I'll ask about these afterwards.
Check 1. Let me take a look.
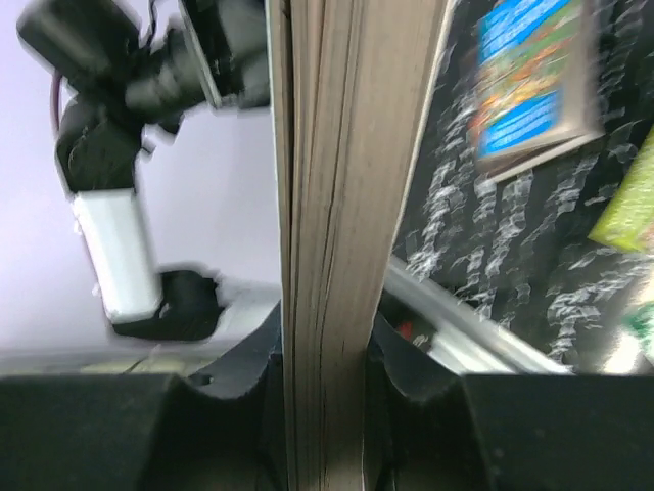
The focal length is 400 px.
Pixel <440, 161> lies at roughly 26 in from the camera.
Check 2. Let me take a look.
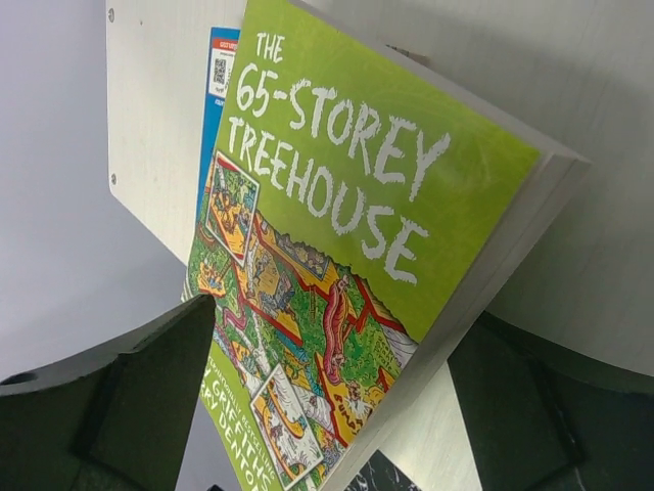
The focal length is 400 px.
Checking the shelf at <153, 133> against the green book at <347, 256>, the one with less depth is the green book.
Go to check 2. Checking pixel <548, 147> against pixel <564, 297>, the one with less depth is pixel <548, 147>.
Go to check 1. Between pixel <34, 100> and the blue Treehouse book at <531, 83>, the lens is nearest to the blue Treehouse book at <531, 83>.
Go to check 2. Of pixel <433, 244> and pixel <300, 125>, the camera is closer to pixel <433, 244>.
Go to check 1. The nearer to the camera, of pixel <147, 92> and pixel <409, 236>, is pixel <147, 92>.
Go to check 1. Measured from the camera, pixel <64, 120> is 13 in away.
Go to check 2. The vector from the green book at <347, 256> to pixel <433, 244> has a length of 1 in.
